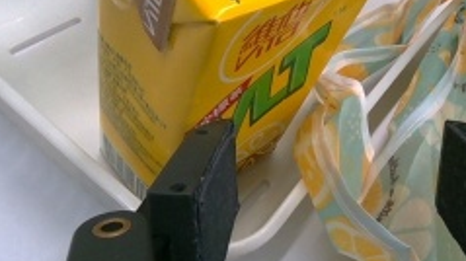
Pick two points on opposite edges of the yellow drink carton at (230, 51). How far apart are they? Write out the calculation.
Physical size: about 7.4 cm
Edges: (99, 56), (336, 47)
Apparent size = sqrt((336 - 99)^2 + (56 - 47)^2) = 237 px
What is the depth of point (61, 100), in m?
0.18
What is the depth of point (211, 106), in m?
0.11
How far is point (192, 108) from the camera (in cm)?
10.7
